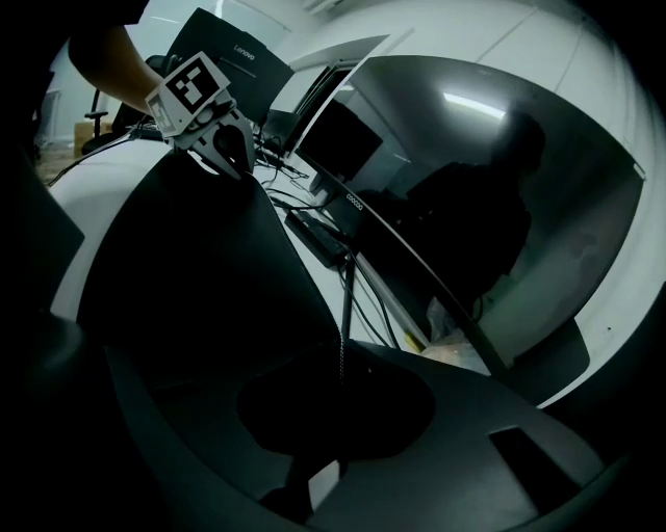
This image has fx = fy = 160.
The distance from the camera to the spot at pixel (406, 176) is twenty centimetres.
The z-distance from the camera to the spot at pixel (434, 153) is seventeen centimetres.
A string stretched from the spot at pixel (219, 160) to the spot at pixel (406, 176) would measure twenty-seven centimetres.
